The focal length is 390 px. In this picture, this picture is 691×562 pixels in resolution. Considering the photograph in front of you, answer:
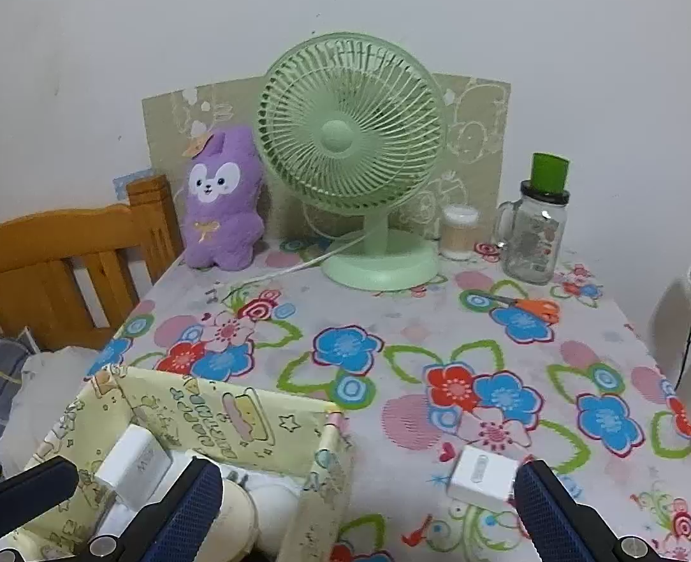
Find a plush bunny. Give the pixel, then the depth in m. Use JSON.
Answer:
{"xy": [222, 199], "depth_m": 0.552}

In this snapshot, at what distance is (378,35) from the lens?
508 mm

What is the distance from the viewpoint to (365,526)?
9.46 inches

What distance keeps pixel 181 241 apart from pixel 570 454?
0.686 metres

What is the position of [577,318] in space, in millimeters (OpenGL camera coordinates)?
(307, -38, -454)

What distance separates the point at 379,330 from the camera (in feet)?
1.456

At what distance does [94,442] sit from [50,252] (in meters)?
0.647

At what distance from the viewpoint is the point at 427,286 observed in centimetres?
52.4

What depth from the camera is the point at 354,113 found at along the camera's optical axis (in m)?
0.376

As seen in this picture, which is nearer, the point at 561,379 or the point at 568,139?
the point at 561,379

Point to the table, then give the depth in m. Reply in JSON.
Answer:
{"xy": [498, 354], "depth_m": 0.399}

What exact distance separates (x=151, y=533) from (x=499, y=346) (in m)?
0.408

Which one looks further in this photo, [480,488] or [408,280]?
[408,280]

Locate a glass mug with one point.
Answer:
(536, 225)

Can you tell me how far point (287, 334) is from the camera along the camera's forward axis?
44.6 cm

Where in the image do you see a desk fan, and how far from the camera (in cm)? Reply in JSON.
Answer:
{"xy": [351, 155], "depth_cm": 39.7}

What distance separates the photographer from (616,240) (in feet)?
2.043

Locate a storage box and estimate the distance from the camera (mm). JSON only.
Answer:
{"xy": [218, 424], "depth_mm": 253}

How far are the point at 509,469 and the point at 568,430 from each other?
9.9cm

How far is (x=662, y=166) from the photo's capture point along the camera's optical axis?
532 millimetres

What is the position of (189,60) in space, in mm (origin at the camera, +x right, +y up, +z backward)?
(-252, 370, -534)

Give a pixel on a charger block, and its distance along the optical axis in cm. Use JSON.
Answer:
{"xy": [134, 464], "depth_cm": 23.9}

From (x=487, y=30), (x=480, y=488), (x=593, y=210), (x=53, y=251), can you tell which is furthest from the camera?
(x=53, y=251)
